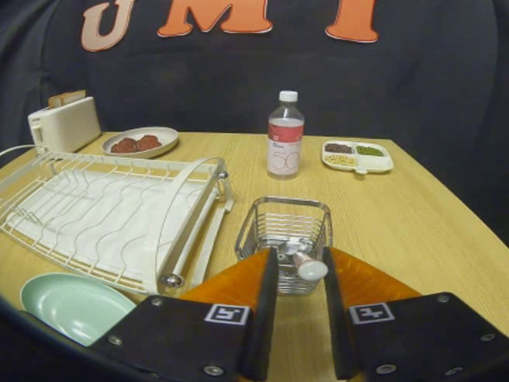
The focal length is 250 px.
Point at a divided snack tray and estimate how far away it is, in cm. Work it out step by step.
Pixel: (359, 163)
Opposite edges: (321, 154), (392, 160)
Span in pixels = √((392 - 321)² + (160 - 154)²) = 71 px
True span ≈ 15.5 cm
Depth = focal length · true span / span in pixels = 250 · 15.5 / 71 = 54.6 cm
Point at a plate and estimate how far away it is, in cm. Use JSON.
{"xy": [166, 133], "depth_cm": 59.7}
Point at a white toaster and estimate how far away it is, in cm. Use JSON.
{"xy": [77, 124], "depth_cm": 48.1}
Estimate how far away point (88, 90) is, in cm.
62.9
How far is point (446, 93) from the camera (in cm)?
67.6
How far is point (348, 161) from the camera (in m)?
0.506
